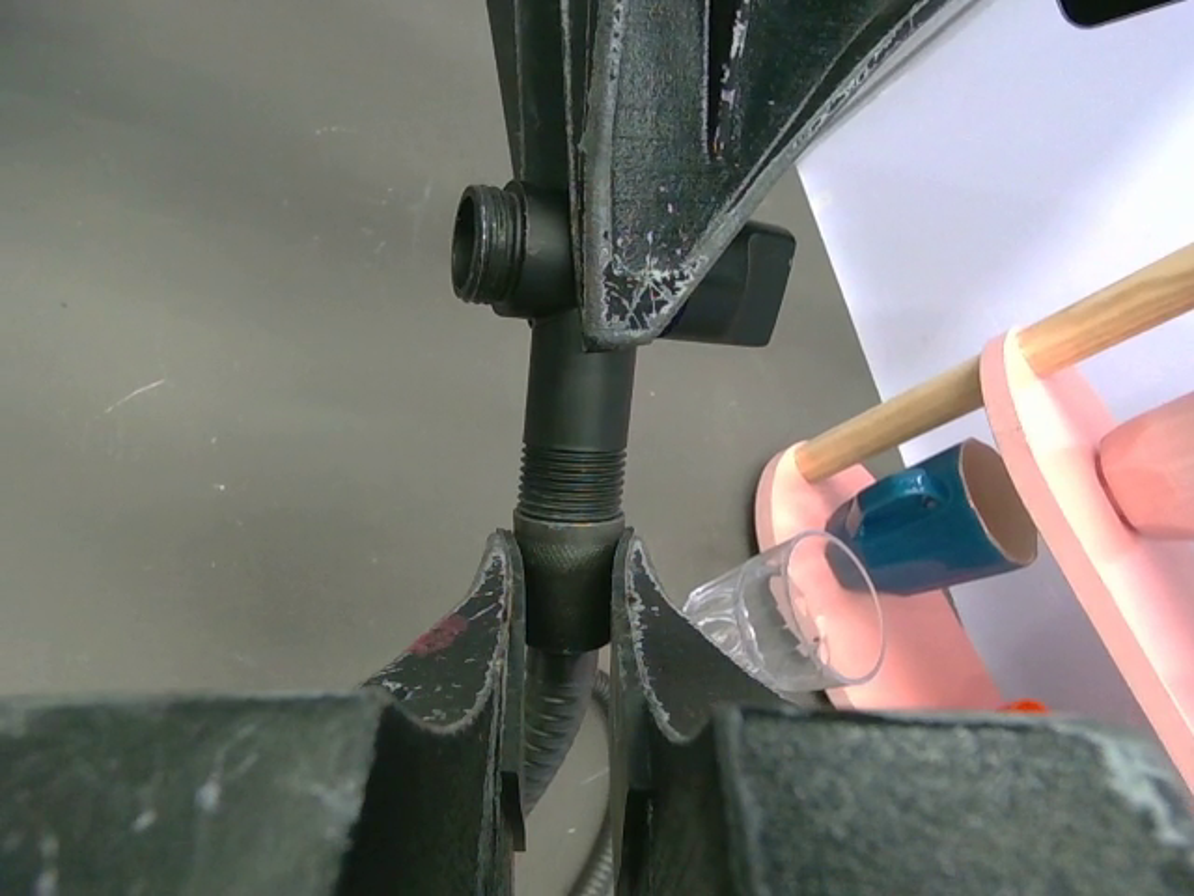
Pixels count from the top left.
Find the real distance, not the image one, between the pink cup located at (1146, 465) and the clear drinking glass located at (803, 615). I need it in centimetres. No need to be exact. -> 20 cm
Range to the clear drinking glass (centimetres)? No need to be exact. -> 44 cm
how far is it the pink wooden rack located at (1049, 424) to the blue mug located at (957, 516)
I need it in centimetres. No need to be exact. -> 7 cm
